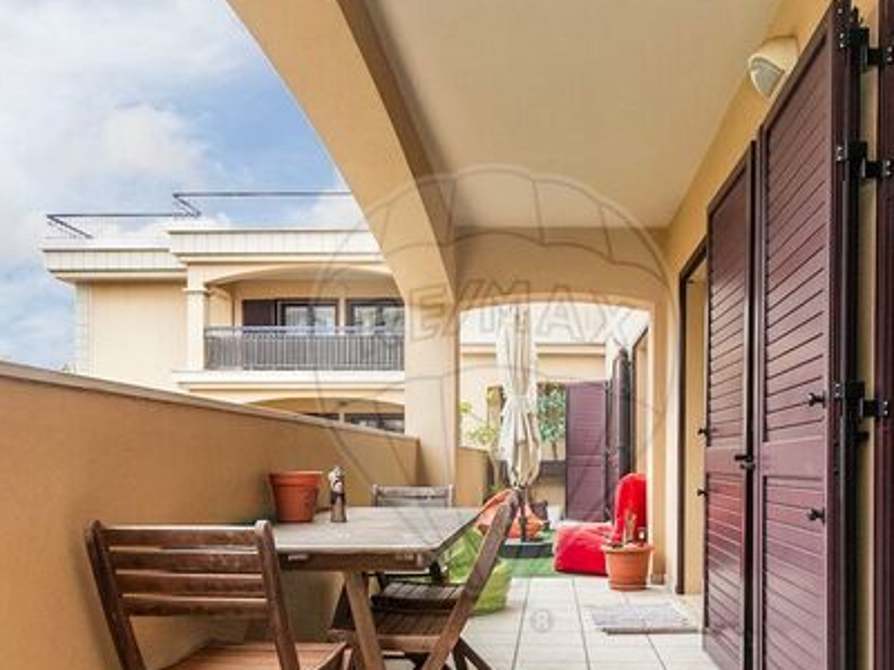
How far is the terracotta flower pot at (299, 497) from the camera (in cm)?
300.6
